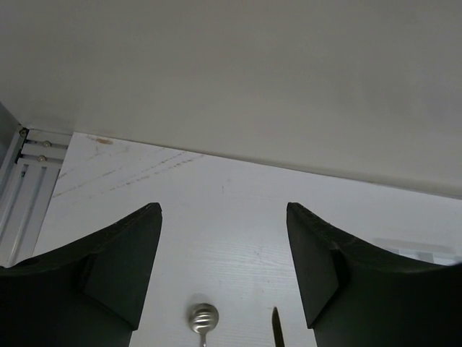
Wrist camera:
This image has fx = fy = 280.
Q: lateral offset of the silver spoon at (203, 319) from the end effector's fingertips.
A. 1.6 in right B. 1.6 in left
B
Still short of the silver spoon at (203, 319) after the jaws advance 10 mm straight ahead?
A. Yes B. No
A
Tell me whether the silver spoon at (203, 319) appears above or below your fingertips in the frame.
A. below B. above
A
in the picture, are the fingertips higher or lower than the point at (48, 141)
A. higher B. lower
B
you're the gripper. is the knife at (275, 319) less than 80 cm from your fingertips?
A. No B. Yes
B
